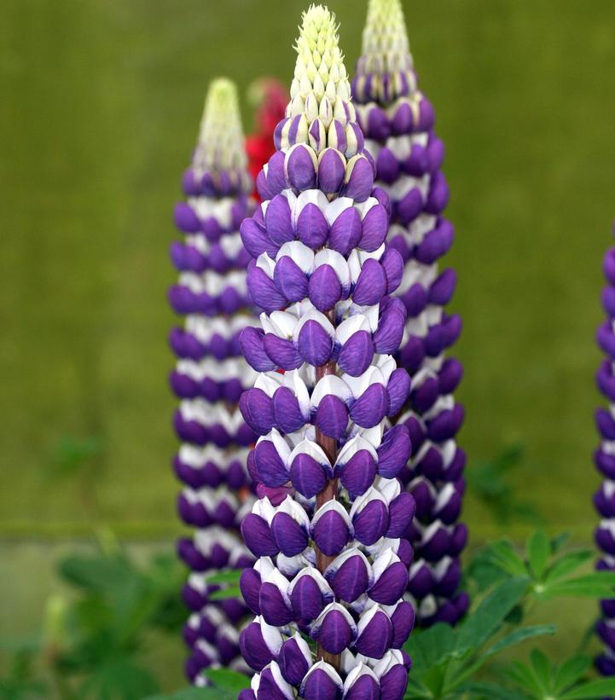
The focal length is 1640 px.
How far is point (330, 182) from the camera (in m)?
0.67
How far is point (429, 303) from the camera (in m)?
0.83
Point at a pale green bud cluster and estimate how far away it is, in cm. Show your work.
Location: (319, 58)
Edge pixels: (316, 5), (319, 102)
Span in pixels = sqrt((319 - 316)^2 + (102 - 5)^2) = 97 px
Physical span ≈ 4.0 cm
Depth = focal length * physical span / span in pixels = 1640 * 4.0 / 97 = 67.6 cm
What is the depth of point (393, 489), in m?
0.69
